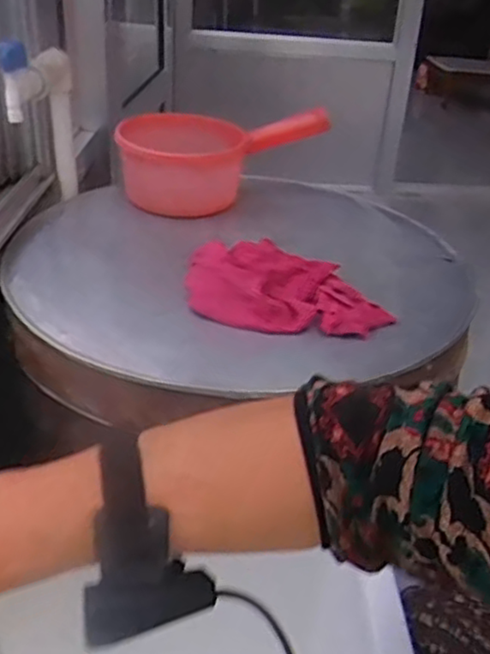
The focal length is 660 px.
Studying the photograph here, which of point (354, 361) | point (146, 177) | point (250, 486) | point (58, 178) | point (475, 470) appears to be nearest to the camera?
point (475, 470)

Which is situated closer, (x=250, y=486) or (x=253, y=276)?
(x=250, y=486)

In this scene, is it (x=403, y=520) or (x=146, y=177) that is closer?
(x=403, y=520)

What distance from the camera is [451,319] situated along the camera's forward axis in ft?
2.182

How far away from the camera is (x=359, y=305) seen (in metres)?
0.644

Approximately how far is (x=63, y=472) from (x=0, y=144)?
0.625 m

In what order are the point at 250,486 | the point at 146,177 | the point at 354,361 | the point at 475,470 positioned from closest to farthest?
1. the point at 475,470
2. the point at 250,486
3. the point at 354,361
4. the point at 146,177

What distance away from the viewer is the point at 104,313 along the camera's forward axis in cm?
65.1

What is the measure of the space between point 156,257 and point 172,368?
249mm

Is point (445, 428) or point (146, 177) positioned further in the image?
point (146, 177)

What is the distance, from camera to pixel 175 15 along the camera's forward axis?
242.8cm

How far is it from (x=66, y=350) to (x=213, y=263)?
161 mm

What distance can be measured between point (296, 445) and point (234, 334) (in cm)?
29.2

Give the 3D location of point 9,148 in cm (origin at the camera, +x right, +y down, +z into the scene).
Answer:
(-30.0, -22.8, 85.9)

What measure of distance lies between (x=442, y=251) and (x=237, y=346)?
1.185ft

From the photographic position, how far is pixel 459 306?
27.40 inches

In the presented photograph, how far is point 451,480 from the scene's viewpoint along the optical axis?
28.6 cm

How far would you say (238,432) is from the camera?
34.5 cm

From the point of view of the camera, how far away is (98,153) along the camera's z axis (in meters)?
1.271

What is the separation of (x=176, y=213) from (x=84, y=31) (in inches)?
18.84

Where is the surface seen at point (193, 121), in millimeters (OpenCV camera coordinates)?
(-74, -294, 944)

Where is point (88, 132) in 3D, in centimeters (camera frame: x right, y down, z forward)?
(-29.2, -36.4, 124.7)

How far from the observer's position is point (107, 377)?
0.574m
